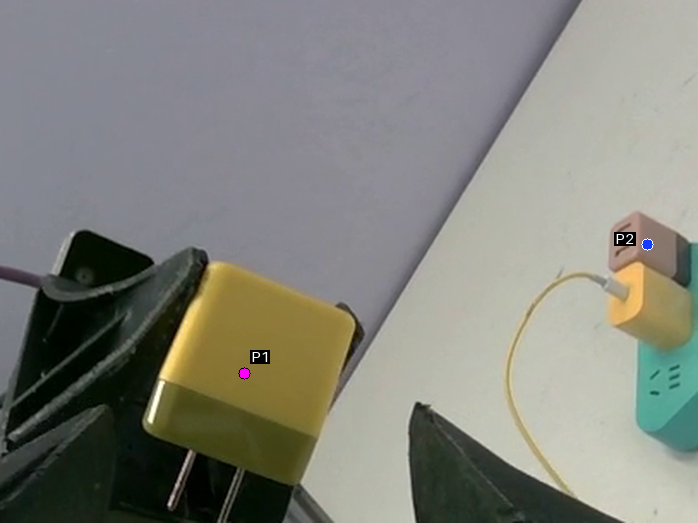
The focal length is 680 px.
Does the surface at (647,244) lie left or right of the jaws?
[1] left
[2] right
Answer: 2
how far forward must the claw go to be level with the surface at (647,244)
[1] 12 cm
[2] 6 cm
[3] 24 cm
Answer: 3
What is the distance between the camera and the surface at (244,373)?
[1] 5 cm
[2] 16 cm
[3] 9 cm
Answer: 2
